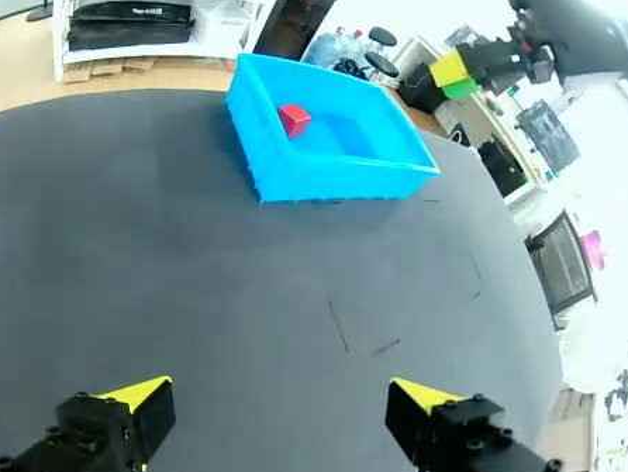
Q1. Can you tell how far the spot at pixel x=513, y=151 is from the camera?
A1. I'd estimate 1812 mm.

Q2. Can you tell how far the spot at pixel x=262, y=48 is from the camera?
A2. I'd estimate 1651 mm.

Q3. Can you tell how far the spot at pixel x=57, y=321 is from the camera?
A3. I'd estimate 142 mm.

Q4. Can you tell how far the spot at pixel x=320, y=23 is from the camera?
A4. I'd estimate 1613 mm.

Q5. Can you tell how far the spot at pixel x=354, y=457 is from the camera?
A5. I'd estimate 198 mm.

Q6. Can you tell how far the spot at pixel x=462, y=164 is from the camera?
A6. I'd estimate 629 mm.

